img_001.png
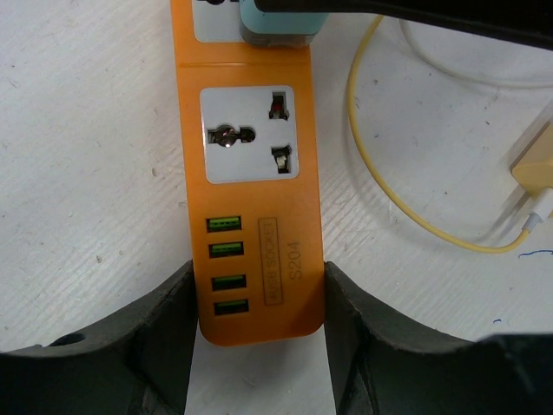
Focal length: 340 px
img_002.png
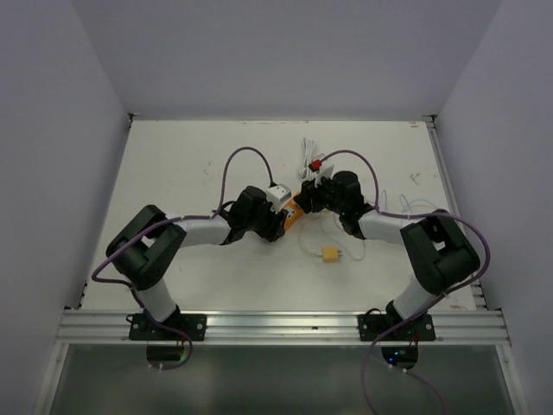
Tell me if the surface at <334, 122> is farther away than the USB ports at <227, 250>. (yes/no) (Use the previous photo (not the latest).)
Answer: Yes
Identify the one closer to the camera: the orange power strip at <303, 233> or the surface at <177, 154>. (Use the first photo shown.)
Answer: The orange power strip at <303, 233>
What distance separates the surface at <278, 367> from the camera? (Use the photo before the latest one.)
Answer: 0.160 meters
